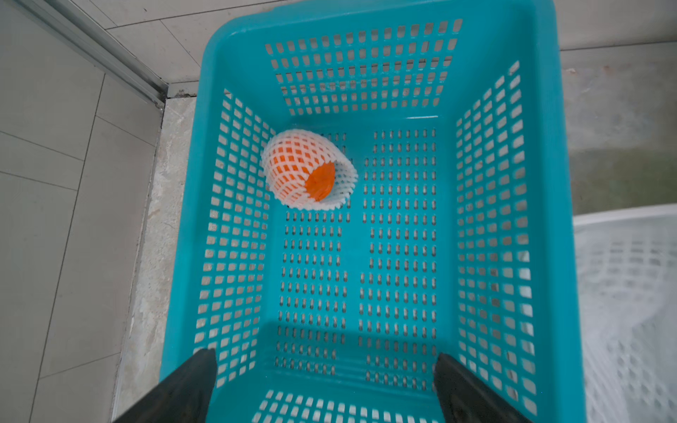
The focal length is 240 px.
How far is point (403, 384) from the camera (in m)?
0.230
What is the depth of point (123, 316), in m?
0.330
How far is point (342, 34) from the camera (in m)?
0.198
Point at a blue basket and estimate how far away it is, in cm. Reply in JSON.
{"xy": [328, 303], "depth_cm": 25.5}
